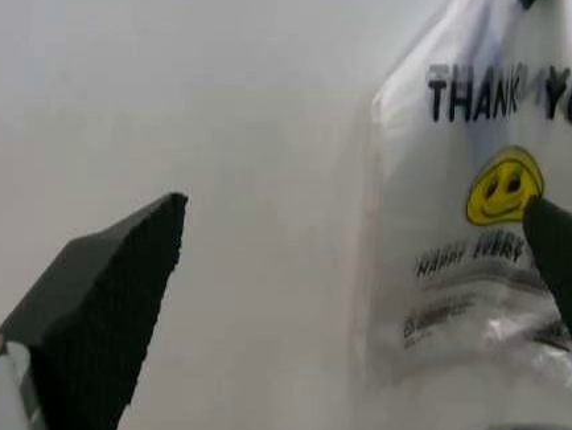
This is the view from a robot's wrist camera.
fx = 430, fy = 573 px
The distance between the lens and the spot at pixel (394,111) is four hundred millimetres.
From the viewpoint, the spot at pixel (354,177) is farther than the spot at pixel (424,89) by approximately sixty-three millimetres.
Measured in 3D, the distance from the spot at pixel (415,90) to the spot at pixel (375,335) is one hundred ninety-seven millimetres.
